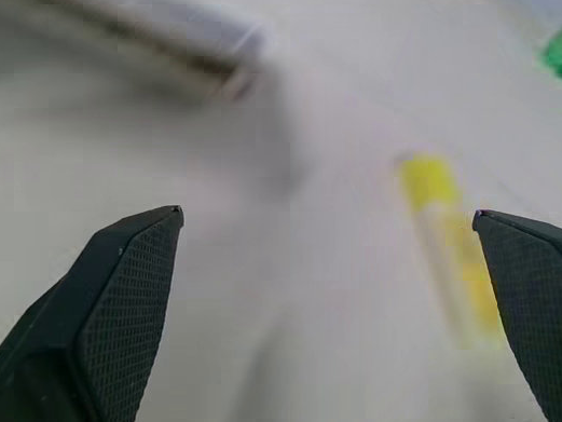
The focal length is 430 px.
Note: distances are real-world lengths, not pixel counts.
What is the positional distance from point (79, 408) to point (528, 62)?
47.1cm

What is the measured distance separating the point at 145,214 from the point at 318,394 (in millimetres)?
90

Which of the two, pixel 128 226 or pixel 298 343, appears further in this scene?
pixel 298 343

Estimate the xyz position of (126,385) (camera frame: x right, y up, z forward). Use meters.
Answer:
(-0.025, -0.029, 0.070)

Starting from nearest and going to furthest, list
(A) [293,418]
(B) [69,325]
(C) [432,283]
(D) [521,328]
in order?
(B) [69,325], (D) [521,328], (A) [293,418], (C) [432,283]

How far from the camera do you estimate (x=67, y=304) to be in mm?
63

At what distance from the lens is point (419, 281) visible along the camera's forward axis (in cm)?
18.8

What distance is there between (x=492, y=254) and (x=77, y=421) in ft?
0.28

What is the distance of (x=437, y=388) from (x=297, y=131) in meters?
0.15

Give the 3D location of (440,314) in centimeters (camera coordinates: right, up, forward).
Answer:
(6.7, -4.3, 17.8)

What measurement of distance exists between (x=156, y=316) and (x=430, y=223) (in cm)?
16.6

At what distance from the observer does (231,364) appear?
14.3cm

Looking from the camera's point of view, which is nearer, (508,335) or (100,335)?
(100,335)

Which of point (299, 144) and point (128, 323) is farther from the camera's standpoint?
point (299, 144)

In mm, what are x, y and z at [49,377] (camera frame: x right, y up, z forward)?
(-31, -22, 58)

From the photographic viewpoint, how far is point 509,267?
0.09 m

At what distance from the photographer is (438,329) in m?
0.17

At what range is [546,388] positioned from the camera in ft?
0.24

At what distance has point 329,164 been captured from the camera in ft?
0.75

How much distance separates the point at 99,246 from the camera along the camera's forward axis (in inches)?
2.89

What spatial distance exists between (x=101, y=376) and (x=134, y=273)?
1.7 cm

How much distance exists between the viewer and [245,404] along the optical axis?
13.7 cm

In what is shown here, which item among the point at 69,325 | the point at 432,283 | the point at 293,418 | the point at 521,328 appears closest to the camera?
the point at 69,325
